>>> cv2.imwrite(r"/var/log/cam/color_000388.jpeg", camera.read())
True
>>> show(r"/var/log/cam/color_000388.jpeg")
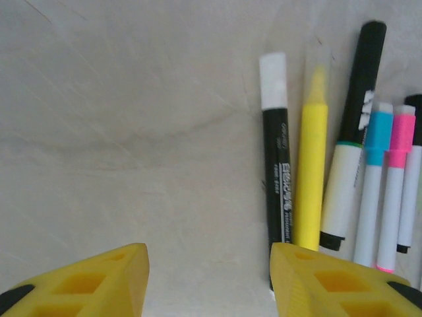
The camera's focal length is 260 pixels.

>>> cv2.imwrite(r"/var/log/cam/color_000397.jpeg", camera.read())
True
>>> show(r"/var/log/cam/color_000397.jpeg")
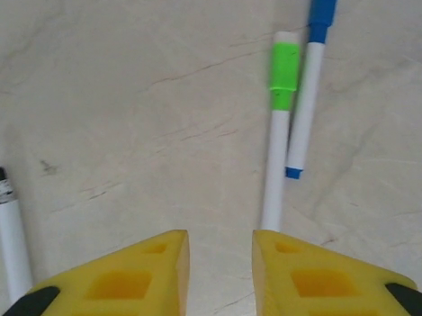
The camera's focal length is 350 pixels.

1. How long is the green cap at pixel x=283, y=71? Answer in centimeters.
4.1 cm
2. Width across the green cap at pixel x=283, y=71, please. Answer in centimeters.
1.4 cm
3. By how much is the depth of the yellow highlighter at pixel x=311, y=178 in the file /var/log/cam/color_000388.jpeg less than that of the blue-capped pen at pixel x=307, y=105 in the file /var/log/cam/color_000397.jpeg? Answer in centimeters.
3.2 cm
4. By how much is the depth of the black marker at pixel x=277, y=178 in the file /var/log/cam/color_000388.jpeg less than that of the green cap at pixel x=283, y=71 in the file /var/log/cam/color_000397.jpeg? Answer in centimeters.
3.4 cm
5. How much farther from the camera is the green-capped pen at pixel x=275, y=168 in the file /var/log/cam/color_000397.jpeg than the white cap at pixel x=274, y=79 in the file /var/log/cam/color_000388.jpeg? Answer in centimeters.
2.4 cm
